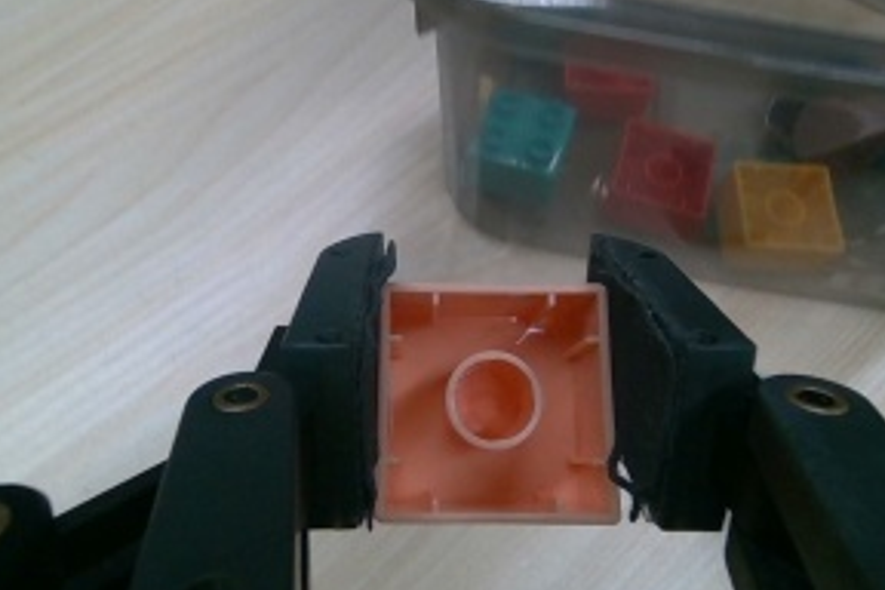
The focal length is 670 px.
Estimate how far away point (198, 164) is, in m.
0.253
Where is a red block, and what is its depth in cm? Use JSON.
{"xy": [659, 188], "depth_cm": 17.9}
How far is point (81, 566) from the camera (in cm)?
6.3
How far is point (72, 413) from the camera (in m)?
0.214
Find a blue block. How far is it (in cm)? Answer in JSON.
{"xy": [527, 127], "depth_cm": 16.7}
